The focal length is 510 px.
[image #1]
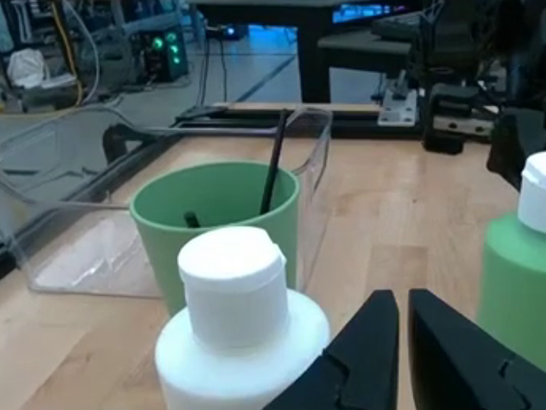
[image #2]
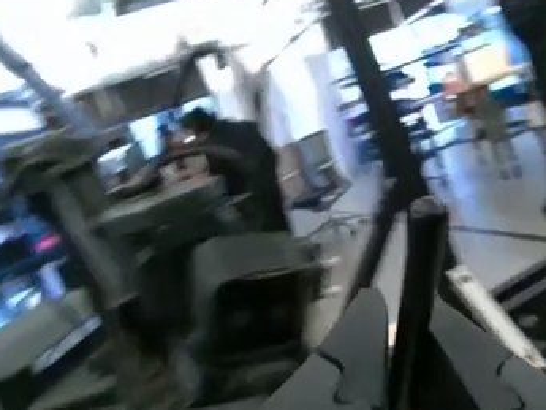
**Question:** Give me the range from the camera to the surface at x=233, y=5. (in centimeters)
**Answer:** 445.3 cm

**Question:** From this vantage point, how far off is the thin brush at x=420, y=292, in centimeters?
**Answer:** 7.7 cm

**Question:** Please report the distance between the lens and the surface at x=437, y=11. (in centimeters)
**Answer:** 435.1 cm

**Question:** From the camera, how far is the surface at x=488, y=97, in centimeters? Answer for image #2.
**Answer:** 392.2 cm

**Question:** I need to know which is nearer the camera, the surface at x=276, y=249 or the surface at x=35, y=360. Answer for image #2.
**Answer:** the surface at x=276, y=249

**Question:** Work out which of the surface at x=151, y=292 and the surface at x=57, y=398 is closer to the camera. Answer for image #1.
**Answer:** the surface at x=57, y=398

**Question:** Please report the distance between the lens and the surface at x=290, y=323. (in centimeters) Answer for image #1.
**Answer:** 14.6 cm

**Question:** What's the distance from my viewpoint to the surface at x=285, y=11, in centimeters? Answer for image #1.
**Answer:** 113.6 cm

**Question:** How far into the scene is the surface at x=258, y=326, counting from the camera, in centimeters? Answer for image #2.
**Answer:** 23.0 cm

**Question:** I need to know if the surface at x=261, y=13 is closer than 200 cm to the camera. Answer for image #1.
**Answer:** yes

